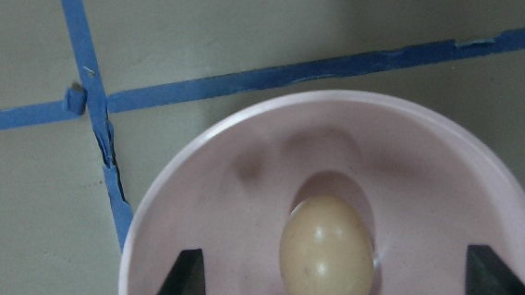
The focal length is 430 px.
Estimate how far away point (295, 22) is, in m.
0.202
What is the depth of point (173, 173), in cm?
14.1
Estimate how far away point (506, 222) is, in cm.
15.5
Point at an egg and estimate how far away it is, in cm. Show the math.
Location: (325, 255)
Edge pixels: (280, 260), (373, 260)
Apparent size = 373 - 280 = 93 px
True size ~ 4.1 cm
Distance from the camera = focal length * true size / apparent size = 430 * 4.1 / 93 = 19.0 cm
